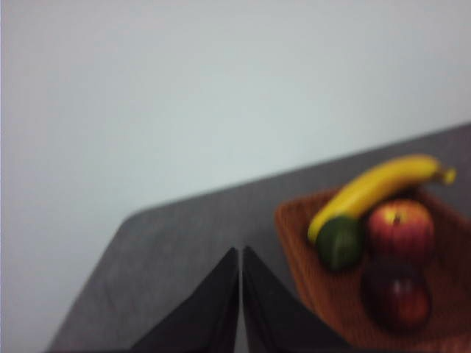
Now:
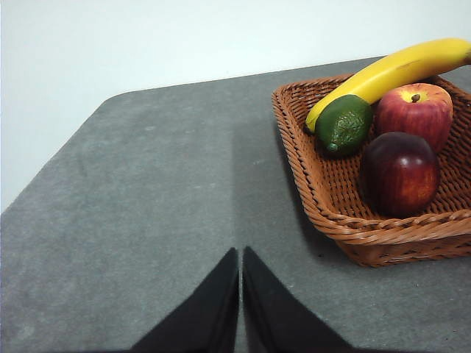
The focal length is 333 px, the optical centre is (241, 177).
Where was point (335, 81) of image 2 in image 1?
[328, 195]
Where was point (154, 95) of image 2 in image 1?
[167, 211]
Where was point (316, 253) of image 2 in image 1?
out of view
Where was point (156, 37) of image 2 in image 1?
[166, 161]
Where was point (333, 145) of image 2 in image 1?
[333, 263]
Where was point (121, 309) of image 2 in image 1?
out of view
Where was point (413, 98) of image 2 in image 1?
[395, 220]
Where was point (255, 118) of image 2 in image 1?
[261, 229]
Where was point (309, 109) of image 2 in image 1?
[308, 222]
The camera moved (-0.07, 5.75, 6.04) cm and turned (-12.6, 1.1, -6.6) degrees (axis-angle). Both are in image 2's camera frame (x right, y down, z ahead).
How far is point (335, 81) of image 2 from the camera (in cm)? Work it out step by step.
In image 1: (328, 195)
Lens distortion: small
Without the rotation = (328, 195) rotated by (12.6, -1.1, 6.6) degrees = (324, 131)
Disparity in y = 131 - 81 = 50 px
Pixels from centre = 131 - 177 = -46 px
Depth = (focal length * move down - pixels from centre * move ahead) / disparity = (333 * 5.75 - (-46) * 6.04) / 50 = (1914.75 - (-277.84)) / 50 = 2192.59 / 50 = 43.9 cm
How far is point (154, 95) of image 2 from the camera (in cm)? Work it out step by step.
In image 1: (167, 211)
Lens distortion: small
Without the rotation = (167, 211) rotated by (12.6, -1.1, 6.6) degrees = (161, 128)
Disparity in y = 128 - 95 = 33 px
Pixels from centre = 128 - 177 = -49 px
Depth = (focal length * move down - pixels from centre * move ahead) / disparity = (333 * 5.75 - (-49) * 6.04) / 33 = (1914.75 - (-295.96)) / 33 = 2210.71 / 33 = 67.0 cm
